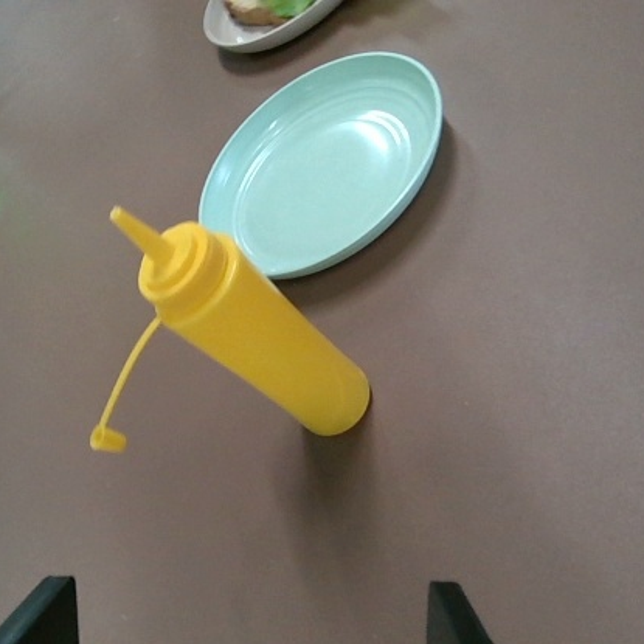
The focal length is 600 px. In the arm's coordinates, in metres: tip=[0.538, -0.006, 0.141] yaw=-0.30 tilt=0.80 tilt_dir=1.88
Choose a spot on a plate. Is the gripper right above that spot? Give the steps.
Plate: pixel (326, 163)
Spot straight below the gripper: (437, 637)
Gap right in the picture ≈ -0.038 m
Gap up in the picture ≈ 0.329 m
Picture right, in the arm's axes = (cos(yaw), sin(yaw)) = (cos(-0.30), sin(-0.30)) = (0.955, -0.296)
Picture up, in the arm's axes = (-sin(yaw), cos(yaw)) = (0.296, 0.955)
Move = gap right × picture right + gap up × picture up = -0.038 × (0.955, -0.296) + 0.329 × (0.296, 0.955) = (0.061, 0.325) m
New position = tip + move = (0.538, -0.006) + (0.061, 0.325) = (0.599, 0.319) m
Distance to move = √(0.061² + 0.325²) = 0.331 m
Lined up (within 0.02 m)? 0.331 ≥ 0.02, so no
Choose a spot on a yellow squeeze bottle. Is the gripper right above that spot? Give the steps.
Yellow squeeze bottle: pixel (208, 294)
Spot straight below the gripper: (437, 637)
Gap right in the picture ≈ -0.031 m
Gap up in the picture ≈ 0.119 m
Picture right, in the arm's axes = (cos(yaw), sin(yaw)) = (cos(-0.30), sin(-0.30)) = (0.955, -0.296)
Picture up, in the arm's axes = (-sin(yaw), cos(yaw)) = (0.296, 0.955)
Move = gap right × picture right + gap up × picture up = -0.031 × (0.955, -0.296) + 0.119 × (0.296, 0.955) = (0.006, 0.123) m
New position = tip + move = (0.538, -0.006) + (0.006, 0.123) = (0.544, 0.117) m
Distance to move = √(0.006² + 0.123²) = 0.123 m
Lined up (within 0.02 m)? 0.123 ≥ 0.02, so no
